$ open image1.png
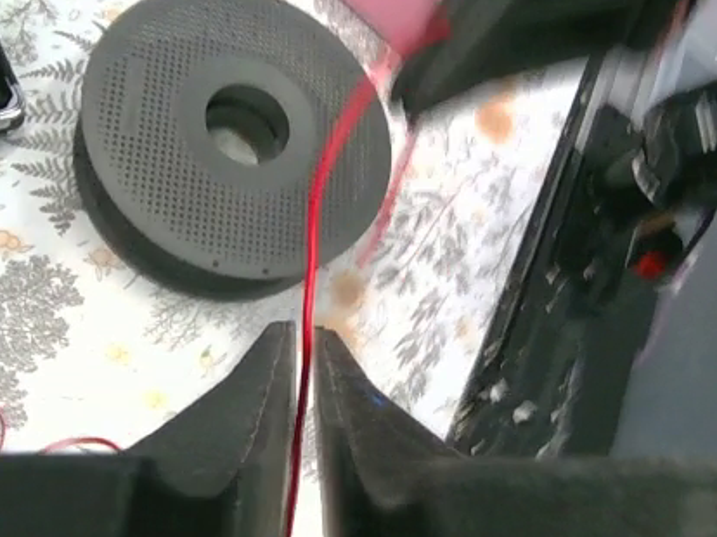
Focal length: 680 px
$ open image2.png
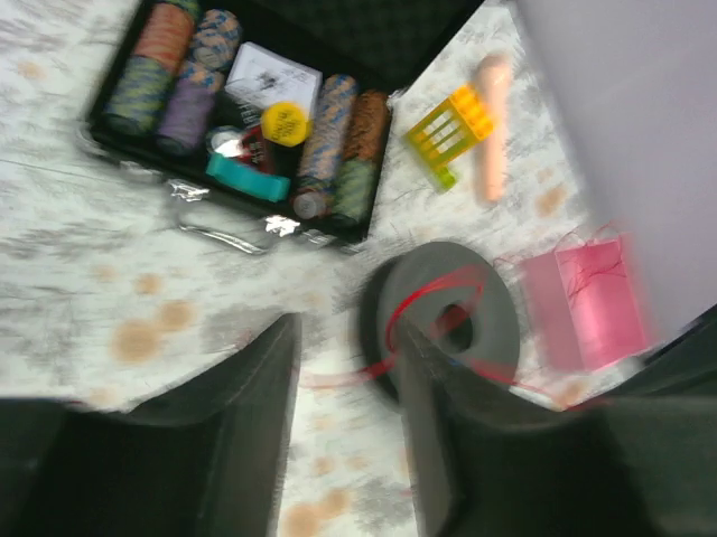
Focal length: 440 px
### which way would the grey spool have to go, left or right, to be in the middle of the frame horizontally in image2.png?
left

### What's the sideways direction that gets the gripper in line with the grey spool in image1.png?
left

